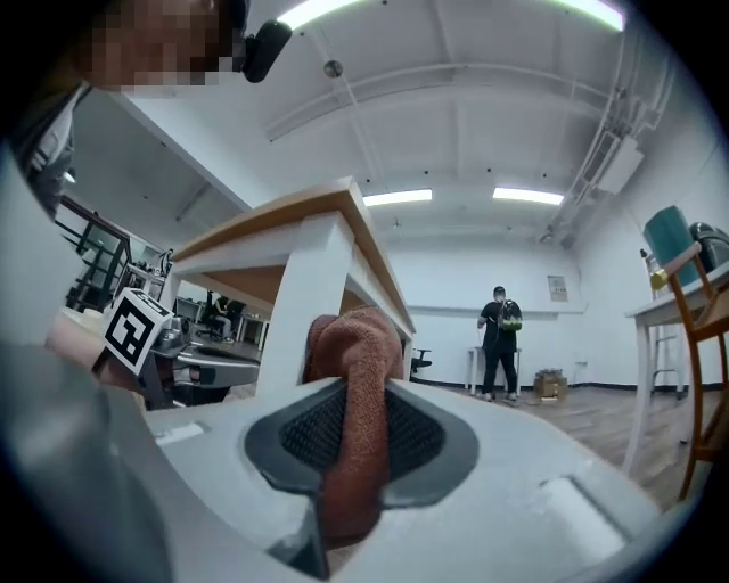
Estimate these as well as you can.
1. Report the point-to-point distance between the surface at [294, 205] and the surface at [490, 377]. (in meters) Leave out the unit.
2.76
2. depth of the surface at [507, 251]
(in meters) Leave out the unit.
2.93
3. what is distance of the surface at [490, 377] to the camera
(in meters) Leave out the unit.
1.91
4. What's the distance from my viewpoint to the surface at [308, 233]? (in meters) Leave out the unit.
0.18
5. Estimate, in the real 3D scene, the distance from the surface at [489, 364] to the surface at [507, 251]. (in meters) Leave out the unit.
2.43
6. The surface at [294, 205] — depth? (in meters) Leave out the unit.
0.18
